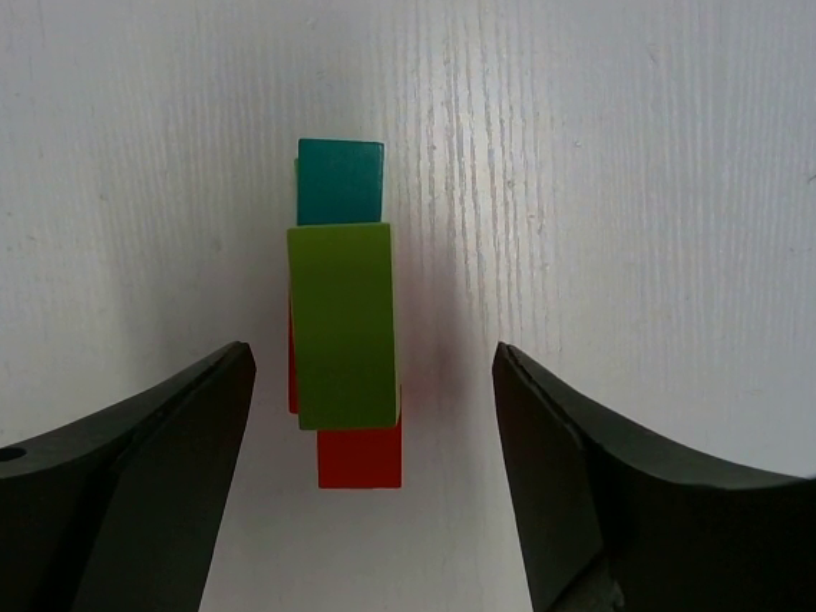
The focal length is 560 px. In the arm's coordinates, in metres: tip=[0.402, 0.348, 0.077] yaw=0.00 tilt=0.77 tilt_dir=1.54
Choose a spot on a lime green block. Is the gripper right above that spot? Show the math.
Lime green block: at (340, 261)
Going straight down, the gripper lands at: (372, 357)
Gap right in the picture ≈ -0.007 m
Gap up in the picture ≈ 0.026 m
Picture right, in the arm's axes = (cos(yaw), sin(yaw)) = (cos(0.00), sin(0.00)) = (1.000, 0.000)
Picture up, in the arm's axes = (-sin(yaw), cos(yaw)) = (0.000, 1.000)
Move = gap right * picture right + gap up * picture up = -0.007 * (1.000, 0.000) + 0.026 * (0.000, 1.000) = (-0.007, 0.026) m
Goal = tip + move = (0.402, 0.348) + (-0.007, 0.026) = (0.395, 0.374) m
Length of the move = sqrt((-0.007)^2 + 0.026^2) = 0.027 m
Lined up (within 0.02 m)? 0.027 >= 0.02, so no
